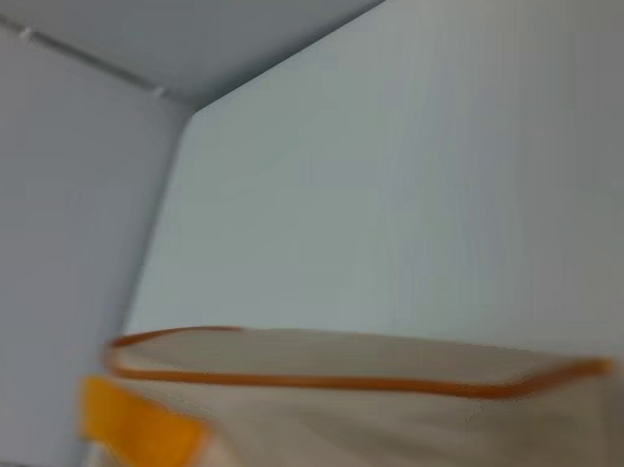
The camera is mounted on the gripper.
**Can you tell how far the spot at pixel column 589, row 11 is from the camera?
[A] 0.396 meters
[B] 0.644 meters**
A

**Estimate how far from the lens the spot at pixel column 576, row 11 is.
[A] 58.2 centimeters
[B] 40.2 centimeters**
B

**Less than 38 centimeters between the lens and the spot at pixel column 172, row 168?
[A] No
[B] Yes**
A

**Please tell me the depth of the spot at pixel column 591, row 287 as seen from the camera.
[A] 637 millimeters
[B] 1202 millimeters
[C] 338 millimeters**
C

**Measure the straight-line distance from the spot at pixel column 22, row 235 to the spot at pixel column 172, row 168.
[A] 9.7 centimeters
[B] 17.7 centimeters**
B

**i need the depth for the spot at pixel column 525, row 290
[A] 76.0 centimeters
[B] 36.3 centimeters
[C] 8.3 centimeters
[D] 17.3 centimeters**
B

